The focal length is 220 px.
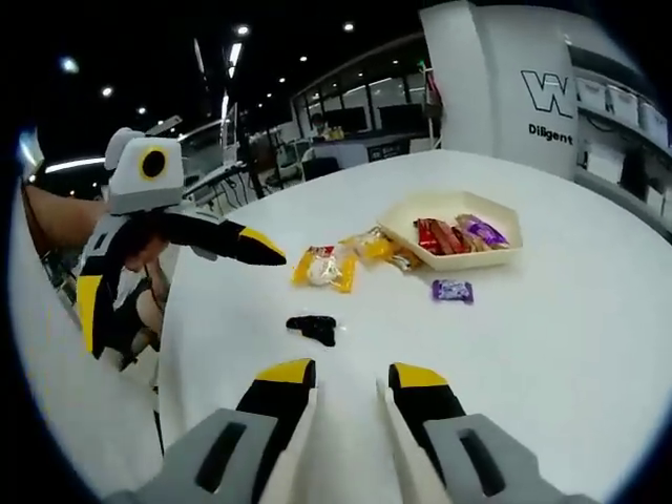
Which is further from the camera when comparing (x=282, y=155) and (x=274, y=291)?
(x=282, y=155)

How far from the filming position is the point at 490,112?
1563mm

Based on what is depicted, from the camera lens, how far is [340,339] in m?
0.194

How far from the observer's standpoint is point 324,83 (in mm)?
3913

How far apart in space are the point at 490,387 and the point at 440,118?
278.5 centimetres

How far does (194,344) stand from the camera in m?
0.205

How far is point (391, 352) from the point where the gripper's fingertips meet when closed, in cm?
5.6

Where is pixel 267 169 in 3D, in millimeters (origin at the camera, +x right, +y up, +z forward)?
(-1674, 1900, 4033)

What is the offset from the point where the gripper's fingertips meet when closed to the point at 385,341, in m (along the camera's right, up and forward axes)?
(0.021, -0.014, 0.057)

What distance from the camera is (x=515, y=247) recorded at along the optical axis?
0.219 m

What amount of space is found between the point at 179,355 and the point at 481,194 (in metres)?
0.612

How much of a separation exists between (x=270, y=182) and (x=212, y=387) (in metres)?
4.584

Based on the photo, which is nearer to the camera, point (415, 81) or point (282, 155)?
point (415, 81)

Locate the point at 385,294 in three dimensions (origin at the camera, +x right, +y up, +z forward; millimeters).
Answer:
(39, -34, 232)

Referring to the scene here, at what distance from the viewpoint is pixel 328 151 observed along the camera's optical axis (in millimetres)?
2504

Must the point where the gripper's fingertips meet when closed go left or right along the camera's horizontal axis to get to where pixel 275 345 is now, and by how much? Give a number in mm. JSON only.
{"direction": "left", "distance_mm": 83}

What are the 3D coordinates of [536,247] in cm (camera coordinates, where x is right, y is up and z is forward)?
(27.6, 2.3, 24.2)

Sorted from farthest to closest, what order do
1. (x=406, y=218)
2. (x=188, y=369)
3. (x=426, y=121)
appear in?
(x=426, y=121) > (x=406, y=218) > (x=188, y=369)

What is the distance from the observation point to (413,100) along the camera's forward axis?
279.1 cm

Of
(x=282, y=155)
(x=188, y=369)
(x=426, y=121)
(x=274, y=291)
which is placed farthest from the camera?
(x=282, y=155)

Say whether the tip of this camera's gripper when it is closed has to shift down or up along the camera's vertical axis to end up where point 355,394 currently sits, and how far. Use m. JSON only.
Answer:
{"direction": "down", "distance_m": 0.045}

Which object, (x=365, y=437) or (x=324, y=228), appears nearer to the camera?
(x=365, y=437)

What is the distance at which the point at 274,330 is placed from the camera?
21.4 centimetres

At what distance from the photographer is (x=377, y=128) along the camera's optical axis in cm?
373.3

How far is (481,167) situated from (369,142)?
166.8cm

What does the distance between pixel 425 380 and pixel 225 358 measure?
0.198m

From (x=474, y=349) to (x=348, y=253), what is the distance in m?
0.199
